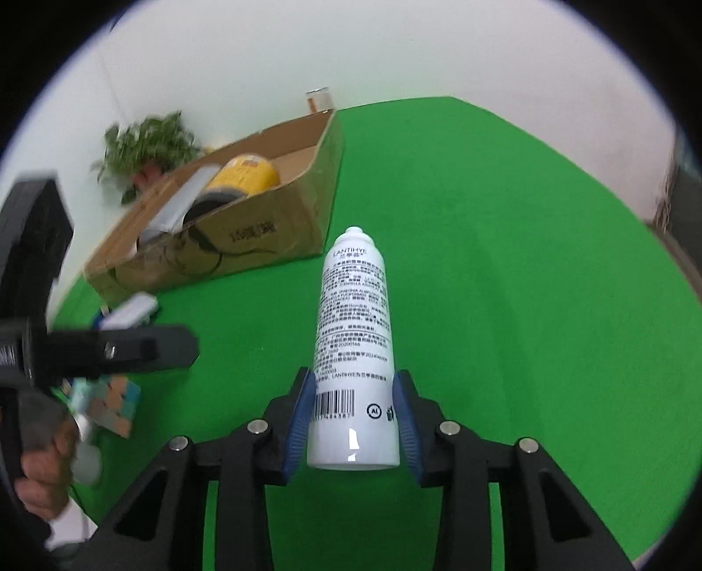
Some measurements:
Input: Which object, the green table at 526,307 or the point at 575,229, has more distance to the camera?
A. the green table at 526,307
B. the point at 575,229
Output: B
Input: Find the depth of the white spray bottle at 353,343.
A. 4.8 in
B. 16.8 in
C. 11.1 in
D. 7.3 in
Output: A
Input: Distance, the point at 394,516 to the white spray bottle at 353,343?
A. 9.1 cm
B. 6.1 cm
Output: A
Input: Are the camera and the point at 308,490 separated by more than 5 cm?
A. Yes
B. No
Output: A
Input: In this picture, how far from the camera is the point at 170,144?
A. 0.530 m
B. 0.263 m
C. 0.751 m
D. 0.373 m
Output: C
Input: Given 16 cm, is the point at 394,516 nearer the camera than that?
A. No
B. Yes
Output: B
